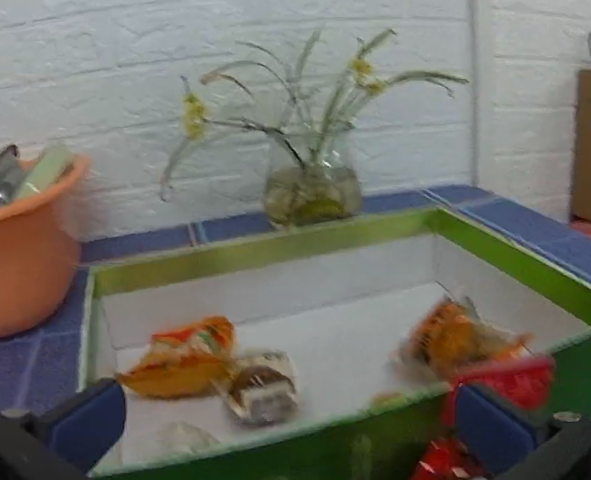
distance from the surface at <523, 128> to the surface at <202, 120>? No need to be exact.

Straight line: 50 cm.

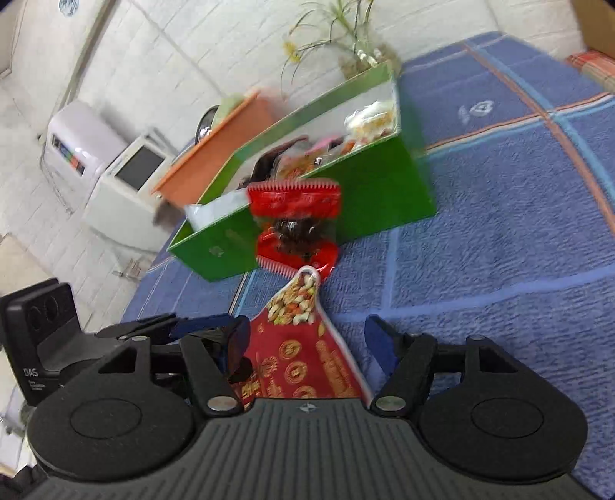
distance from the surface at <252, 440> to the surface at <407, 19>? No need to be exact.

Straight line: 65 cm.

